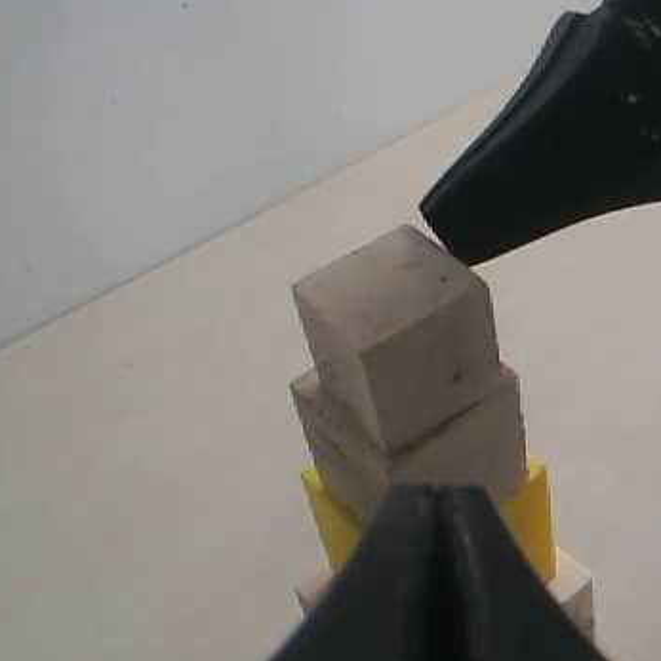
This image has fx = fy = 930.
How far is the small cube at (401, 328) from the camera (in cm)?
26.9
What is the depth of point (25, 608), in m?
0.471
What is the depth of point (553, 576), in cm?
34.2
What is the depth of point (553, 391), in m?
0.538
